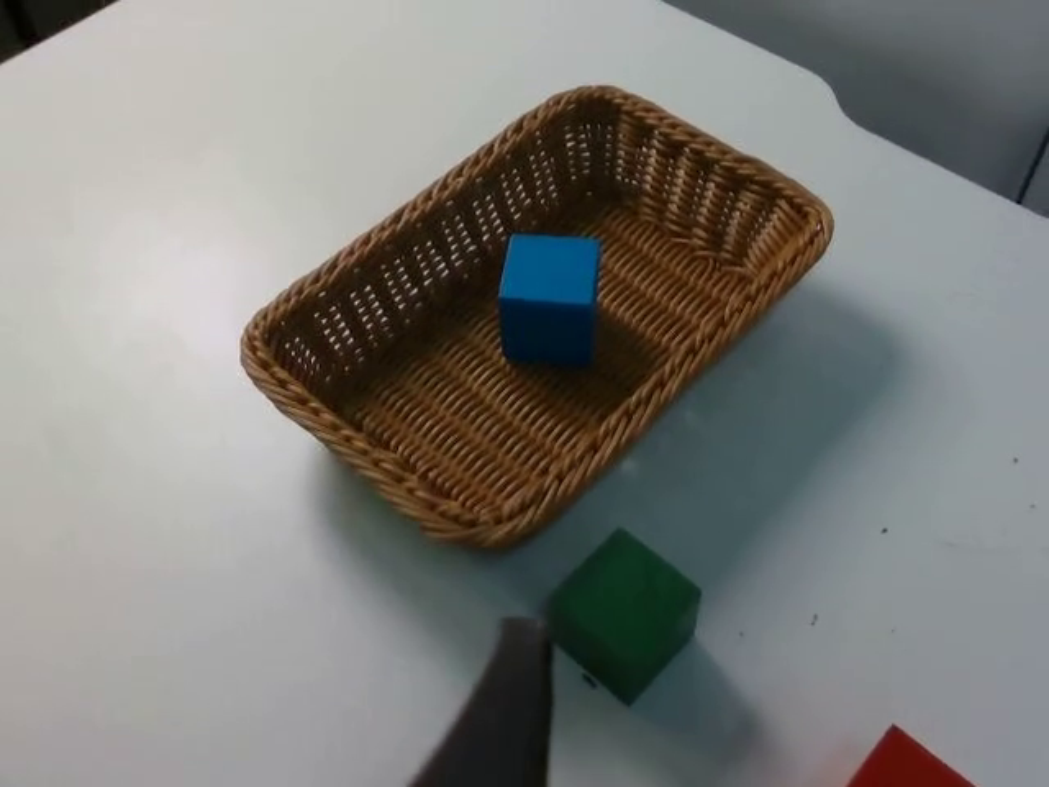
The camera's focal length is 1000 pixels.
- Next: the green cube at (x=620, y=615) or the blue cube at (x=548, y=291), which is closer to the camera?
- I'd say the green cube.
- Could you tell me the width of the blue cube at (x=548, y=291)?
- Somewhere near 5.2 cm.
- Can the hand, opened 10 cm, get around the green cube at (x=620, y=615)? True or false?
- True.
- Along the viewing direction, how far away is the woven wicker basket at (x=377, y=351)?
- Somewhere near 58.4 cm.
